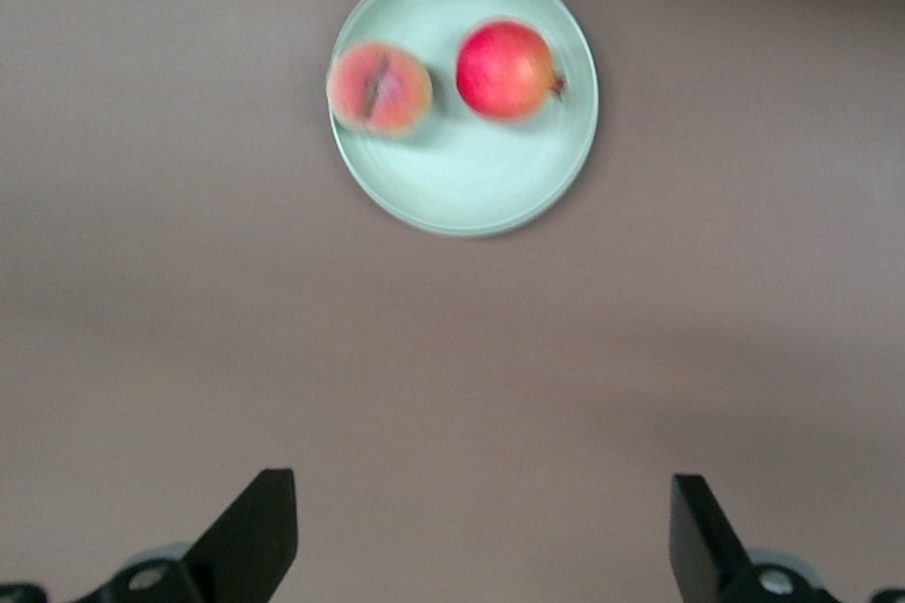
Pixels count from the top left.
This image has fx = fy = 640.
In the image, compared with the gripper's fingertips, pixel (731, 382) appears higher.
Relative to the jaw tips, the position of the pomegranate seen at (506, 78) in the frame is higher.
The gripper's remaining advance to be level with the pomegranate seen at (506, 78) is 0.332 m.
